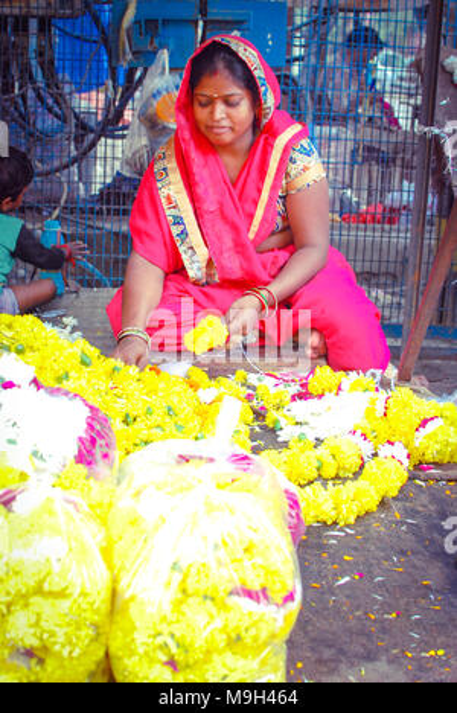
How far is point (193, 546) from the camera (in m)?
1.021
